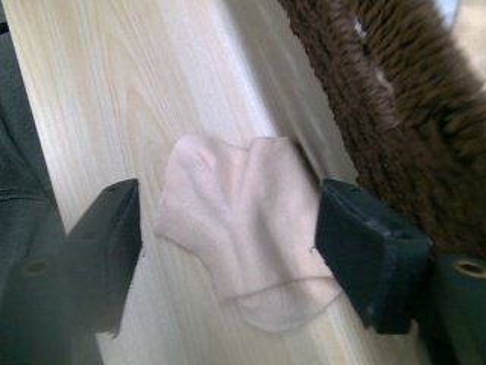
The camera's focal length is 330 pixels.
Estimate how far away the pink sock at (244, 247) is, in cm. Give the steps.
Real size: about 11.5 cm
Opposite edges: (219, 139), (265, 331)
Size in the image = sqrt((265 - 219)^2 + (331 - 139)^2) = 197 px
Distance from the camera = focal length * real size / size in the image = 330 * 11.5 / 197 = 19.3 cm
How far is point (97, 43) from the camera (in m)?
0.227
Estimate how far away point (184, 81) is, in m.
0.213
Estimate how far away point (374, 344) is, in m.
0.176
